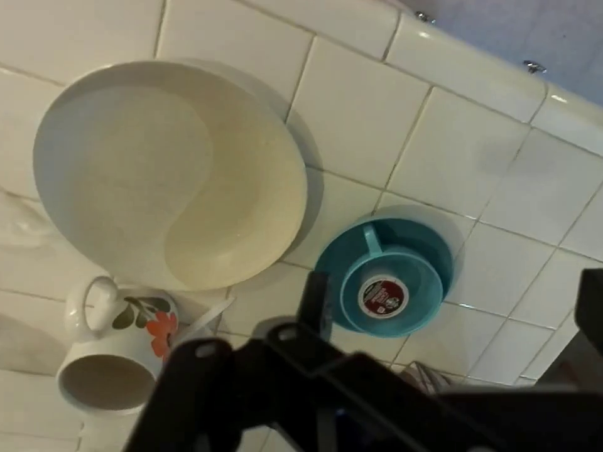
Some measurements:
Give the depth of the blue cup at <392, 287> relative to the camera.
approximately 44.0 centimeters
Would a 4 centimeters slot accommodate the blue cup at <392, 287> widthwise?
no
